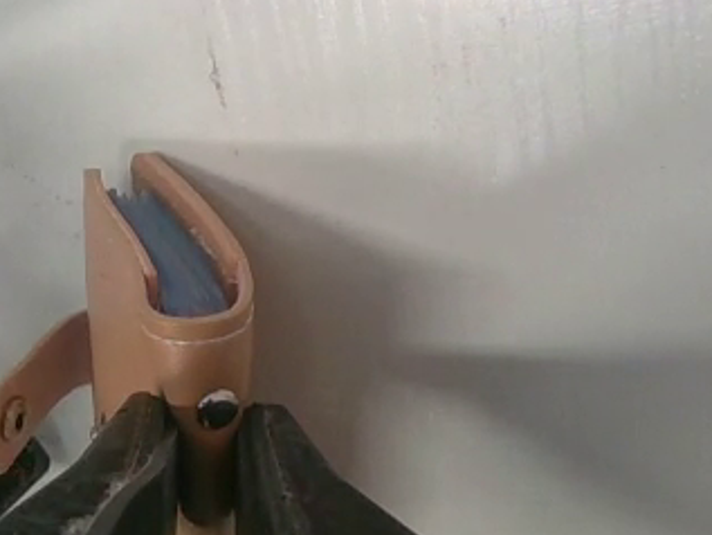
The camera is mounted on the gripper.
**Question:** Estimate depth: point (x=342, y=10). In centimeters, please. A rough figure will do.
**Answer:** 15 cm

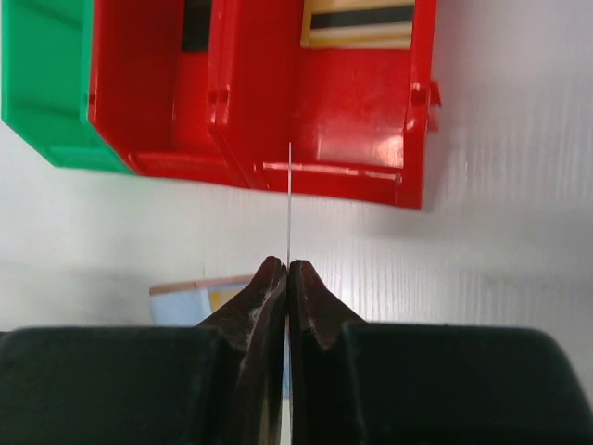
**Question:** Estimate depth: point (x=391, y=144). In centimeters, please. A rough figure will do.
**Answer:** 25 cm

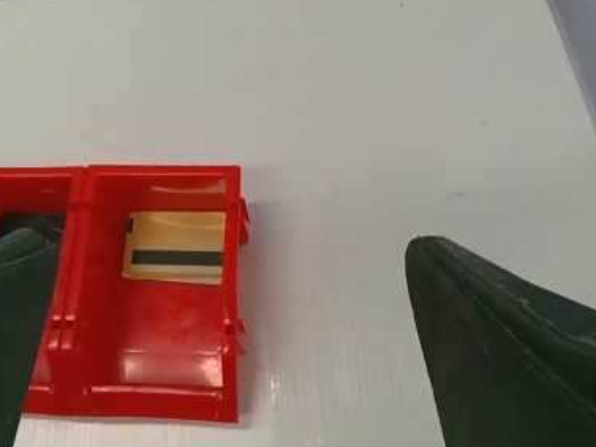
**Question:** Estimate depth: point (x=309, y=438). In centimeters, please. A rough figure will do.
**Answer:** 47 cm

